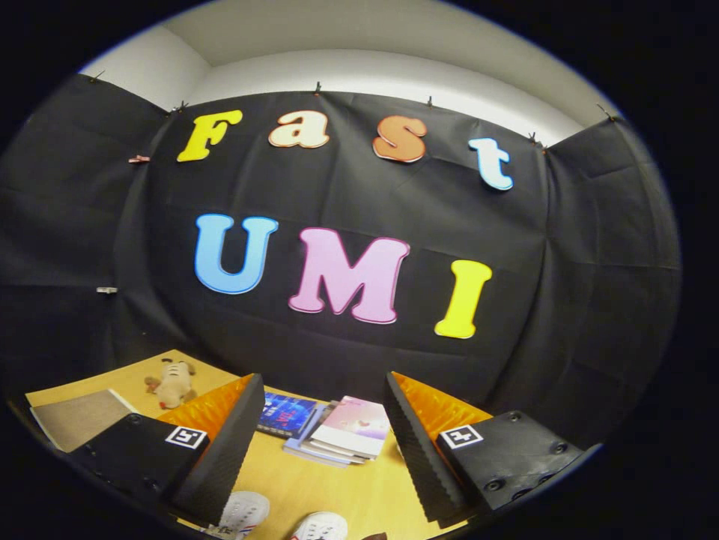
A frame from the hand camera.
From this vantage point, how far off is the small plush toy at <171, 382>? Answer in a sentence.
It's roughly 473 mm from the lens.

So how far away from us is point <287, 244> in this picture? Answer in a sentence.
I'd say 811 mm.

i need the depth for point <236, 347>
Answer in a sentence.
It's about 795 mm away.

